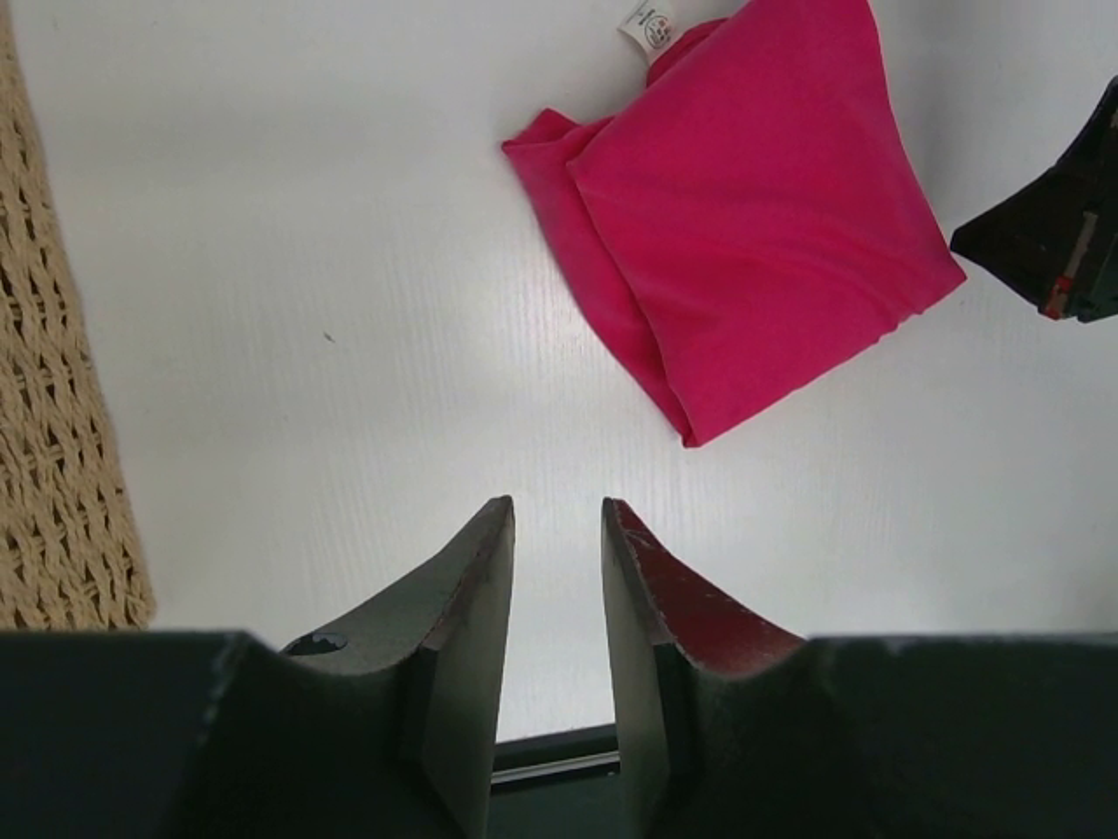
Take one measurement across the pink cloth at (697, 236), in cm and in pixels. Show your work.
Physical size: about 17.8 cm
Edges: (579, 302), (894, 129)
Size in the image = sqrt((894 - 579)^2 + (302 - 129)^2) = 359 px
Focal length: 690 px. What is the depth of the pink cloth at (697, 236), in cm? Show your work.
Distance from the camera = focal length * physical size / size in the image = 690 * 17.8 / 359 = 34.2 cm
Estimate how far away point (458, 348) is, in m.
0.382
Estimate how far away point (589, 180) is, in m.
0.316
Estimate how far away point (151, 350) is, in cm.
35.5
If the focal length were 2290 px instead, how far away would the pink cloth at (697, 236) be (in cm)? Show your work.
Distance from the camera = focal length * physical size / size in the image = 2290 * 17.8 / 359 = 113.5 cm
